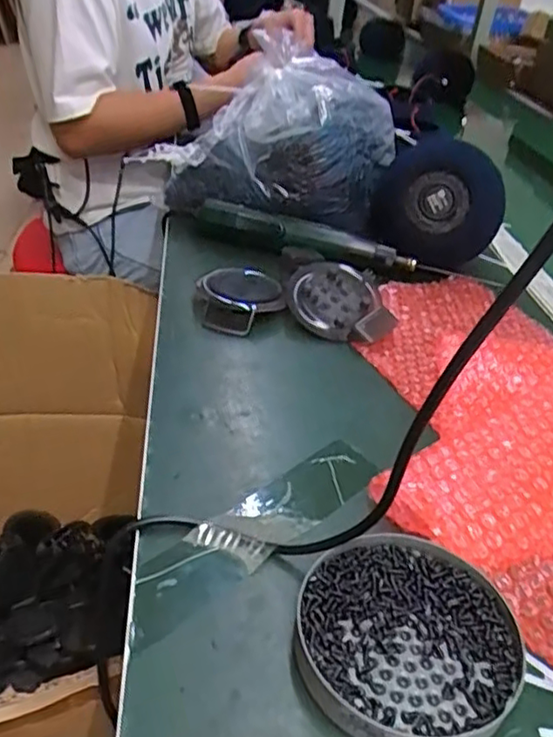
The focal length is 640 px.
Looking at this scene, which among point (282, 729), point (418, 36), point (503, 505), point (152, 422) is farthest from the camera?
point (418, 36)

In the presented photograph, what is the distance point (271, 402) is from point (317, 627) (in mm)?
202

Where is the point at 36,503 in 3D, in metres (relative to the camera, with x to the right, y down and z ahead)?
(-0.383, 0.215, 1.026)

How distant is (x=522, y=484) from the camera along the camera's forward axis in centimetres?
39.9

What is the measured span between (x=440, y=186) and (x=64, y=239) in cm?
78.1

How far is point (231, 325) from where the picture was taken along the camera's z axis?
0.577m

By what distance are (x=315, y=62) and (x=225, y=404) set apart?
45.6 centimetres

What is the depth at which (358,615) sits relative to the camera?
33.5 cm

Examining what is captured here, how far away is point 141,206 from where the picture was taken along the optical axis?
3.787 ft

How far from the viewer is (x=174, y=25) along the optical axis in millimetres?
1031

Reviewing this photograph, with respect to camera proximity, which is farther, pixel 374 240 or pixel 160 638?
pixel 374 240

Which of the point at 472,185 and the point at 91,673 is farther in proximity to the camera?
the point at 472,185

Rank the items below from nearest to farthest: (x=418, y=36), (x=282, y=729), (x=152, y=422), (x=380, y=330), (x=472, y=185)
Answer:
(x=282, y=729)
(x=152, y=422)
(x=380, y=330)
(x=472, y=185)
(x=418, y=36)

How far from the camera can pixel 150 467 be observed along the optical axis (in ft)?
1.411

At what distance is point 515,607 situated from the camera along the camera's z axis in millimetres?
358

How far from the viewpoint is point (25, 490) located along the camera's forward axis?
101.2 centimetres

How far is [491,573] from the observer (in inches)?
14.36

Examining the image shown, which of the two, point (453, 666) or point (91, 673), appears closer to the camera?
point (453, 666)

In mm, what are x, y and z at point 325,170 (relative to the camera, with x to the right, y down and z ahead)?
(51, -205, 670)

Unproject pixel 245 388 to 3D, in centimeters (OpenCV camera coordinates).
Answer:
(-2.4, 1.6, 50.8)

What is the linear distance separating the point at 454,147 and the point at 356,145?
0.099 meters

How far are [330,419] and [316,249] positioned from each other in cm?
25.0

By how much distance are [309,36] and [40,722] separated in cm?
105.0
